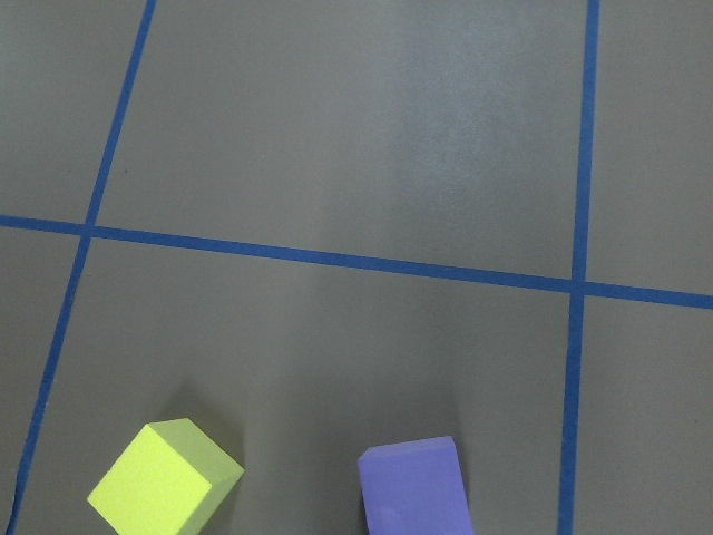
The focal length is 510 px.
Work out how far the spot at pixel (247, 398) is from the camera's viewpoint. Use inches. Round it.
15 in

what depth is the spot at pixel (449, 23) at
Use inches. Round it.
17 in

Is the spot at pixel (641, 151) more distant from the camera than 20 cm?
Yes

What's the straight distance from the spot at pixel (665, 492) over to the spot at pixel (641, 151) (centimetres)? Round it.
24 cm

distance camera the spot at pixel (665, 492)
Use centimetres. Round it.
34 cm

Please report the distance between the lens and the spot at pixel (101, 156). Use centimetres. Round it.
44 cm

